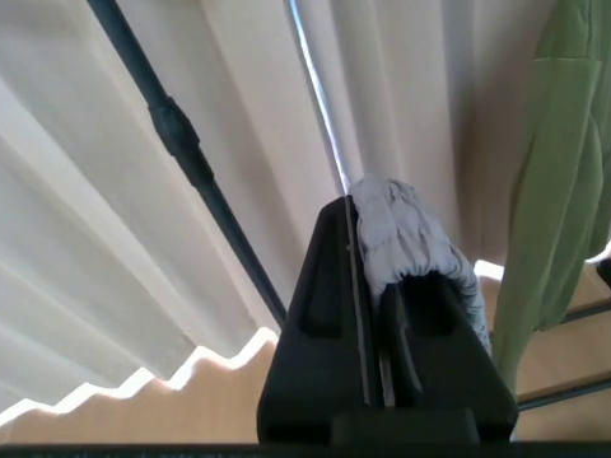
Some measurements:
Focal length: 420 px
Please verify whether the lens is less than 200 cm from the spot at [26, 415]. Yes
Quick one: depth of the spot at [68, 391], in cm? 113.9 cm
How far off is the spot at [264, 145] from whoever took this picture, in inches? 28.1 in
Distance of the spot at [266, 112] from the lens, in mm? 656 mm
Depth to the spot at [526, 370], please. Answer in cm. 91.5 cm
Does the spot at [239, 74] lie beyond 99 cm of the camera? No
